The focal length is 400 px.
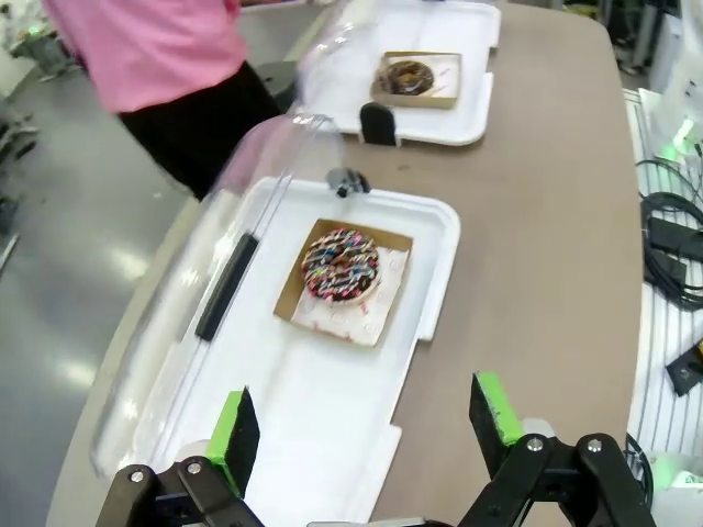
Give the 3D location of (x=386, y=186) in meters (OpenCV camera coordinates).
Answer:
(0.049, -0.116, 0.549)

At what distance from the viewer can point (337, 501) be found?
1.209ft

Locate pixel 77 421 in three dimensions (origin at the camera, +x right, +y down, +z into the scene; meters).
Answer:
(-1.326, 0.737, 1.499)

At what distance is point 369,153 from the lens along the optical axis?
58.3cm

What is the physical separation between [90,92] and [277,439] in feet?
13.424

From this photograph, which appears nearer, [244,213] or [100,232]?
[244,213]

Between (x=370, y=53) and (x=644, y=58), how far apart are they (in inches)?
77.27

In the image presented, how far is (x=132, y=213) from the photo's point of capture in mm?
2027

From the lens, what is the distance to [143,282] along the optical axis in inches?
68.18

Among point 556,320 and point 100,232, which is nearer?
point 556,320

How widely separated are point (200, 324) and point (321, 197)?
0.982ft

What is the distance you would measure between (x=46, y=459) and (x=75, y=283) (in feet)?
3.297

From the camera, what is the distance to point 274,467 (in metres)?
0.396

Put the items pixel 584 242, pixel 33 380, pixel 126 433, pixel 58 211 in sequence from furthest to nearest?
pixel 58 211 > pixel 33 380 > pixel 584 242 > pixel 126 433

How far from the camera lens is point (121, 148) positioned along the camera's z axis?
93.23 inches

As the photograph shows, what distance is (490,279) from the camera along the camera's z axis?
1.501 feet

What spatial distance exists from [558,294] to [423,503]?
0.930 feet

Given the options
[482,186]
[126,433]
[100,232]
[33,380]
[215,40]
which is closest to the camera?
[126,433]

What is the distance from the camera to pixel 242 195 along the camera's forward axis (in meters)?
0.338

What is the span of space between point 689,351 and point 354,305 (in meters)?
0.552

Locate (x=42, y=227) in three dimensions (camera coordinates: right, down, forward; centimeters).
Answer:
(-220.3, -29.3, 221.5)

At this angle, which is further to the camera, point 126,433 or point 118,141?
point 118,141

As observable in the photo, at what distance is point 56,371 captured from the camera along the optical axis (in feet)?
5.425
